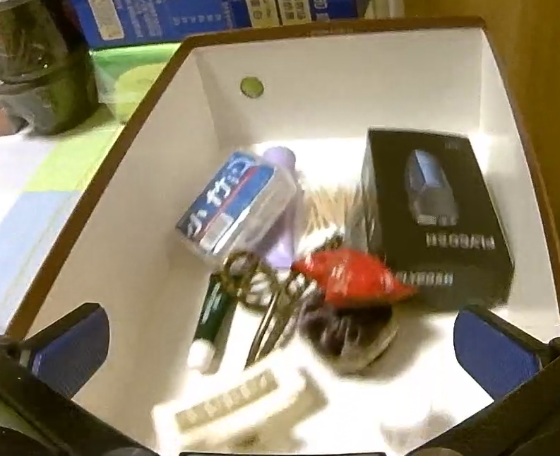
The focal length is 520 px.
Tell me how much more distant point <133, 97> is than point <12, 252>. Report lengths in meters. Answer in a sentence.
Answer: The depth offset of point <133, 97> relative to point <12, 252> is 0.07 metres.
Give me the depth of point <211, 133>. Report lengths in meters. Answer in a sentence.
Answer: Along the camera's viewing axis, point <211, 133> is 0.48 metres out.
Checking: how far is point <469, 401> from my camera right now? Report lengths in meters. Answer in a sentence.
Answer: Point <469, 401> appears at a camera distance of 0.28 metres.
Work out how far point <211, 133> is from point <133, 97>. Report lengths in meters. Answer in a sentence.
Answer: distance from point <211, 133> to point <133, 97> is roughly 0.11 metres
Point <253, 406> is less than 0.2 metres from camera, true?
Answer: nope
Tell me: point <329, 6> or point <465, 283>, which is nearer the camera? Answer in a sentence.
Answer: Of point <329, 6> and point <465, 283>, the camera is closer to point <465, 283>.
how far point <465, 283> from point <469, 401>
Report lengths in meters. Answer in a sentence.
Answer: The vector from point <465, 283> to point <469, 401> has a length of 0.07 metres.
